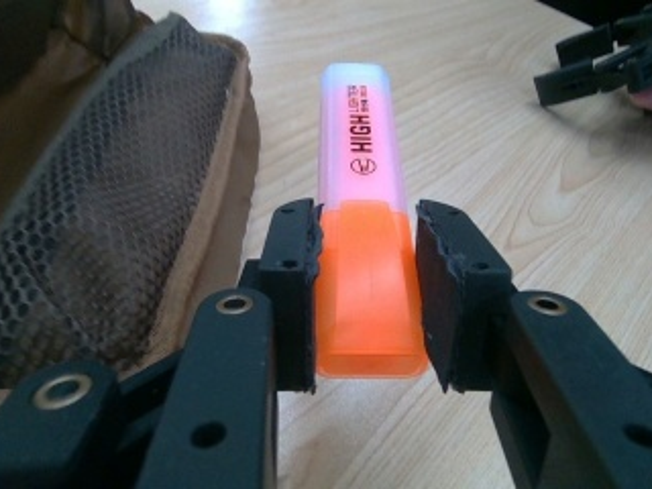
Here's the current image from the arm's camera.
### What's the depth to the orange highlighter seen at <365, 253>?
10.9 centimeters

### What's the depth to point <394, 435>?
15.9 centimeters

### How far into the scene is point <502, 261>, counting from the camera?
8.2 centimeters

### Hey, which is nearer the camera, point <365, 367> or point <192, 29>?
point <365, 367>

